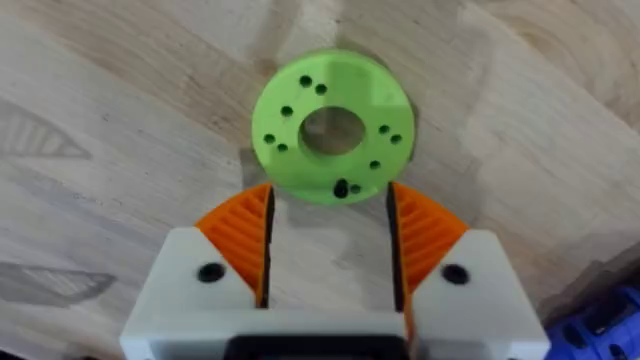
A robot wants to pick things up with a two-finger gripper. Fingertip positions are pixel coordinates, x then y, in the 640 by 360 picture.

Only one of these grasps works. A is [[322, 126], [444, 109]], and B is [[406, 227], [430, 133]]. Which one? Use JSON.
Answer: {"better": "A", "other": "misses"}

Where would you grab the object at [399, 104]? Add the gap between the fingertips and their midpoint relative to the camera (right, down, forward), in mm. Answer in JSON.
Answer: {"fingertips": [[238, 120], [329, 125]], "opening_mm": 52, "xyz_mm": [-23, -29, 209]}

